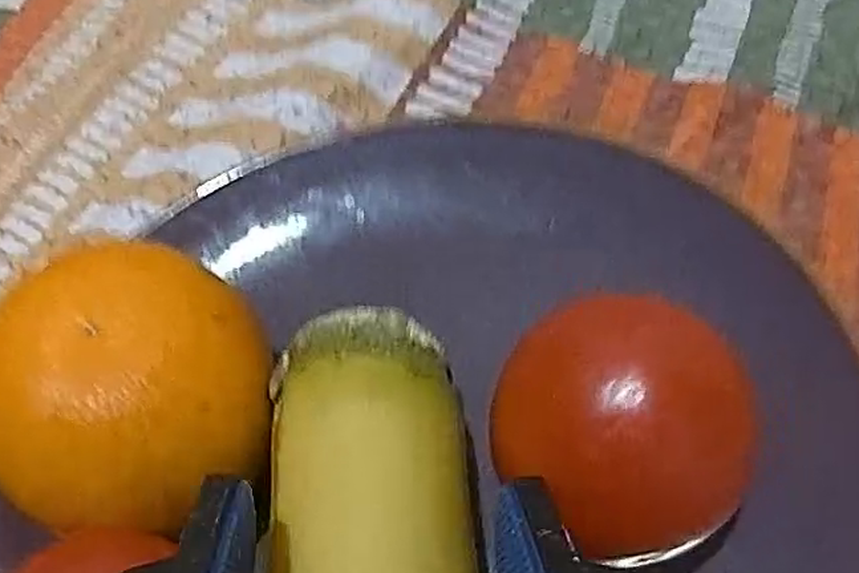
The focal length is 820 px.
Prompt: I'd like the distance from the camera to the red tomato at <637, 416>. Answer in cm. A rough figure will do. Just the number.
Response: 12

